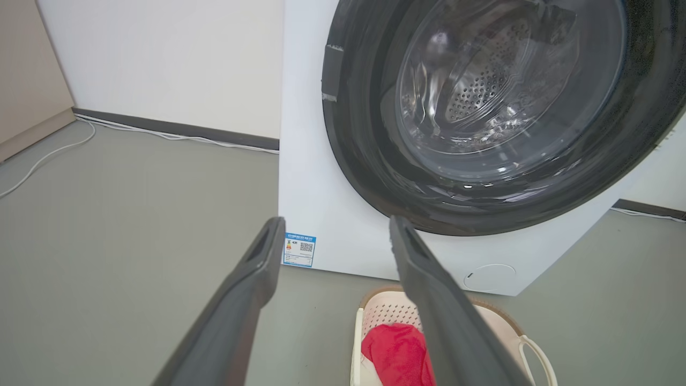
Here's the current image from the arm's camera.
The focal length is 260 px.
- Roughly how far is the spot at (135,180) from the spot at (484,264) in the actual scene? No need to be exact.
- Around 108 centimeters
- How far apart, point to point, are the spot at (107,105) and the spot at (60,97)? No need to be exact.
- Around 15 centimeters
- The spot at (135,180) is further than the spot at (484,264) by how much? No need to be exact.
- Around 26 centimeters
